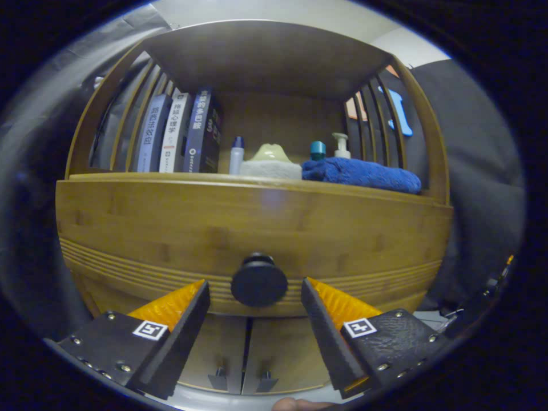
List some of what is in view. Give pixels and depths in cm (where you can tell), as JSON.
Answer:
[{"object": "blue towel", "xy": [362, 173], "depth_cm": 22.4}, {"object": "folded grey cloth", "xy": [272, 170], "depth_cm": 20.2}, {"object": "pump bottle", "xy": [342, 145], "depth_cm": 45.5}, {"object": "pale wall", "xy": [287, 11]}, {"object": "drawer knob", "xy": [258, 281]}, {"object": "bamboo cabinet", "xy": [253, 222], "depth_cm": 15.5}]

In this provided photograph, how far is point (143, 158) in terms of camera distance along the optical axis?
0.315m

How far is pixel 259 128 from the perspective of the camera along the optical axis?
512mm

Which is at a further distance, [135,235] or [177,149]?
[177,149]

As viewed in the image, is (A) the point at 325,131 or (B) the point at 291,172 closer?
(B) the point at 291,172

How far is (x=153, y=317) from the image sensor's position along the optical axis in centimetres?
7.0

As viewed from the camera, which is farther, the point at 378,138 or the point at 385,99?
the point at 378,138

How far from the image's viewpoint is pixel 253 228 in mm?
155

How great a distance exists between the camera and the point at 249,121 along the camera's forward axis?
509 mm

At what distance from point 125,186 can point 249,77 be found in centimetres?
49.7

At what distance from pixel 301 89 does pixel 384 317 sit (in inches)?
24.84

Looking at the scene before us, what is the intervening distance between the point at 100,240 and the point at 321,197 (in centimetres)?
23.8

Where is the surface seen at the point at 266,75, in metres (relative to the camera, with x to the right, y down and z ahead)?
(-0.008, -0.424, 0.404)

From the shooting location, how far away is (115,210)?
0.454 feet

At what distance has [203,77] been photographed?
1.297ft

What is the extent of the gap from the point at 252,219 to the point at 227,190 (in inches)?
1.36

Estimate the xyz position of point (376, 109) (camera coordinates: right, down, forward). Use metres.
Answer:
(0.252, -0.264, 0.343)

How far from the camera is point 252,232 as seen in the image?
155mm
